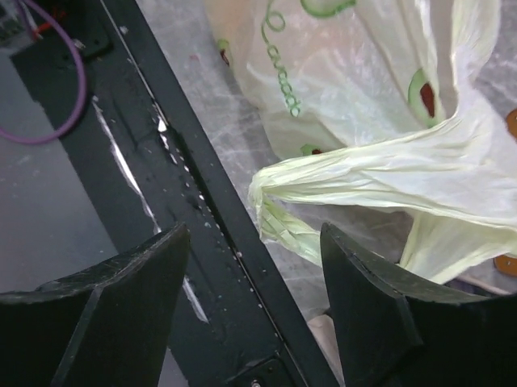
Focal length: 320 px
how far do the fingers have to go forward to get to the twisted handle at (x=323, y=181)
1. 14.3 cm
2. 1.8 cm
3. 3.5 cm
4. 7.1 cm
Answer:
2
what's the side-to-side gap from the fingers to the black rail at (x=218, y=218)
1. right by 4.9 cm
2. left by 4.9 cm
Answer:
2
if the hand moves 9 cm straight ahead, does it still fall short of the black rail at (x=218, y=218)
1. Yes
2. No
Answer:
1
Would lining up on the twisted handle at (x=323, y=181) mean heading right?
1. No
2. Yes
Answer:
2
